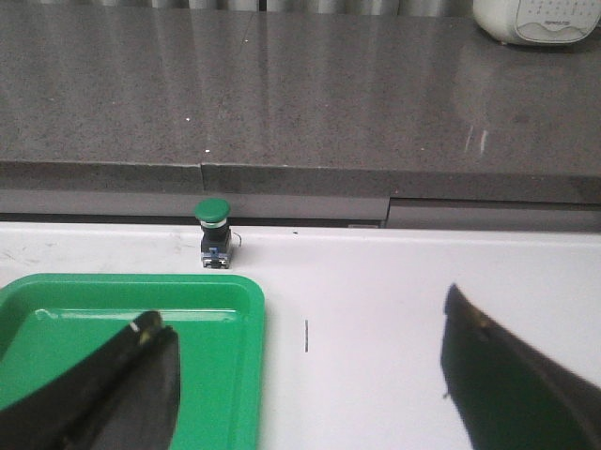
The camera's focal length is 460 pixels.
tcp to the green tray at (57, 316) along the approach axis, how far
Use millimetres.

304

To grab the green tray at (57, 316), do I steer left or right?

left

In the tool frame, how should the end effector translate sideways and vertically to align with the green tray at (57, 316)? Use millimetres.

247 to the left, 191 down

